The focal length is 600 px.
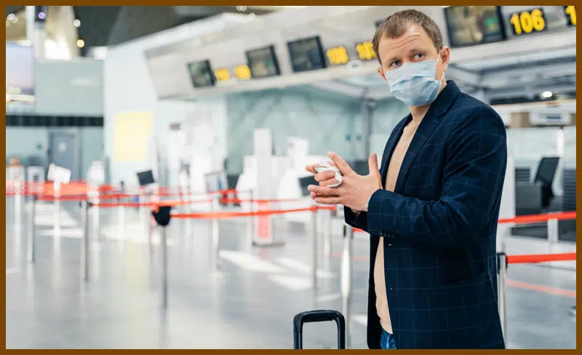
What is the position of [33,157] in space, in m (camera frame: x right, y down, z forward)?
(-10.20, -0.78, 23.73)

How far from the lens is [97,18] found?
2198cm

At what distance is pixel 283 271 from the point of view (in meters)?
7.74

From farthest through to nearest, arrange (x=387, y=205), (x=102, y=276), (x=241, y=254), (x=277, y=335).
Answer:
(x=241, y=254) > (x=102, y=276) > (x=277, y=335) > (x=387, y=205)

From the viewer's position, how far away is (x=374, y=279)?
6.18 feet

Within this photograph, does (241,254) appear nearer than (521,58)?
Yes

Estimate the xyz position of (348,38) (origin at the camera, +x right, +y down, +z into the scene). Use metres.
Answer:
(1.02, -2.49, 10.71)

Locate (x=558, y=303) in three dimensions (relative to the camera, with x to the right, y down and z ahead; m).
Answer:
(2.62, 1.23, 5.87)

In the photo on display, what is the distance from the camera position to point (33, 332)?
4.88 metres

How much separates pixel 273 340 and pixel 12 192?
6.59m

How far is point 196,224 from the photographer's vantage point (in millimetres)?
13398

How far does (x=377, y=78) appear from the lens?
15.7 metres

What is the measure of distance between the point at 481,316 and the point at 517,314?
13.6 ft

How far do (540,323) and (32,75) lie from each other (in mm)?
11619

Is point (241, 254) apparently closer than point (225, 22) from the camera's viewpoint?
Yes

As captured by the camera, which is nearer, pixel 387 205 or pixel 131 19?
pixel 387 205

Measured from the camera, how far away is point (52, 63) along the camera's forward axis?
76.6 feet

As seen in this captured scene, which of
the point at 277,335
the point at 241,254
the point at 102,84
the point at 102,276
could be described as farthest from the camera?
the point at 102,84

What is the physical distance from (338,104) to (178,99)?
5.00m

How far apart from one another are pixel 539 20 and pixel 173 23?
11.9m

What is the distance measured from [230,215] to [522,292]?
323 cm

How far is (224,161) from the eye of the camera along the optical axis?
15719 mm

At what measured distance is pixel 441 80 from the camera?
176 cm
